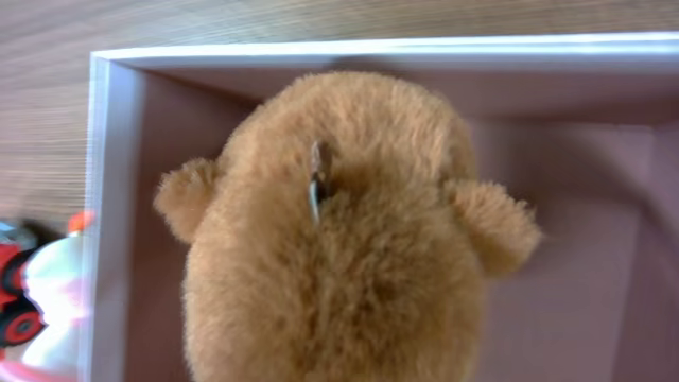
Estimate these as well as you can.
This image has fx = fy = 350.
Which way, up or down in its own camera frame, should the end effector shift to point directly at the brown plush?
up
Need the left-right offset of the red car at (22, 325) wrt the fingertips. Give it in cm. No need to be exact. Count right as positive.
-23
What's the tool-frame vertical offset between the gripper's line and the red car in cm? No need to be exact. Use signs: + is down.
12
How far away along the pointing direction is the red car from the gripper fingertips in cm? No need to be exact.
11
